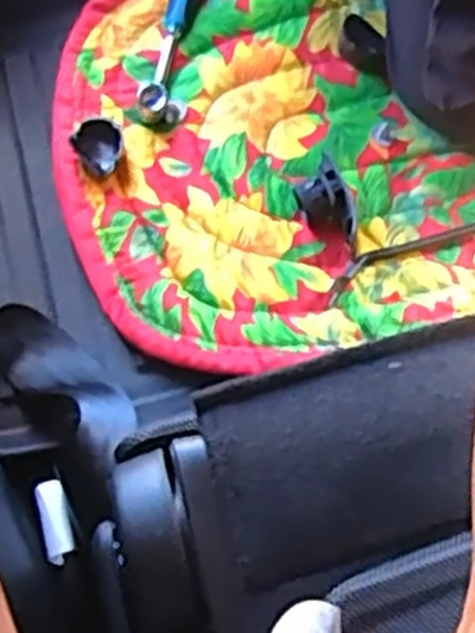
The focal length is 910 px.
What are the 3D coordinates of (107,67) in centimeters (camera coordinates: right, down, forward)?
(-9.7, -18.7, 67.9)

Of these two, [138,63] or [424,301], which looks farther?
[138,63]

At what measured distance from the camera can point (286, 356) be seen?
587 mm

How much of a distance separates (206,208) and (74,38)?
0.568 feet

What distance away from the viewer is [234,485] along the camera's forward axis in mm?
402

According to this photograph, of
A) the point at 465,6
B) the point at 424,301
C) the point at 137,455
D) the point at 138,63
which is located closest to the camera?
the point at 137,455

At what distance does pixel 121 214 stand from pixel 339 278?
0.159m

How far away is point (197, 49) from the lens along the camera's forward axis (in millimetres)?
678

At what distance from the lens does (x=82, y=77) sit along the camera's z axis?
26.53 inches

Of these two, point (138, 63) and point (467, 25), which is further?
point (138, 63)

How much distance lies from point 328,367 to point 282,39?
0.343 meters

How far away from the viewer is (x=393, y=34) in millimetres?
643

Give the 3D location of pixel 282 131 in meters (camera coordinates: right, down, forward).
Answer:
(0.033, -0.135, 0.658)

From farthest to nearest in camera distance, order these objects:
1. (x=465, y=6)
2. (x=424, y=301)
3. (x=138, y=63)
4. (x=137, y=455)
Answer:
(x=138, y=63), (x=424, y=301), (x=465, y=6), (x=137, y=455)

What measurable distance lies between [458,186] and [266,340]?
0.604 ft

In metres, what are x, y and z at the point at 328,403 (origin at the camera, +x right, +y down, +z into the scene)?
(0.042, 0.039, 0.421)

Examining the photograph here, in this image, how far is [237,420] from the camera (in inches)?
16.39

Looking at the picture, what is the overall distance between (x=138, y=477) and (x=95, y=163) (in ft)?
0.960

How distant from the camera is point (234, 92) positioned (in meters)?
0.668

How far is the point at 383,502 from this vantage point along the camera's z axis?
15.70 inches

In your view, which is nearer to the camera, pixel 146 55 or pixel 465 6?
pixel 465 6

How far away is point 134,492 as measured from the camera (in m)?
0.418
